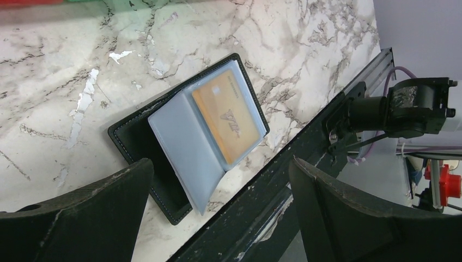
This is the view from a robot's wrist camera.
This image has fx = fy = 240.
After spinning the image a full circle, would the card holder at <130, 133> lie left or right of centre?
left
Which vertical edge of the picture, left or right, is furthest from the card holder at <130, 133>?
right
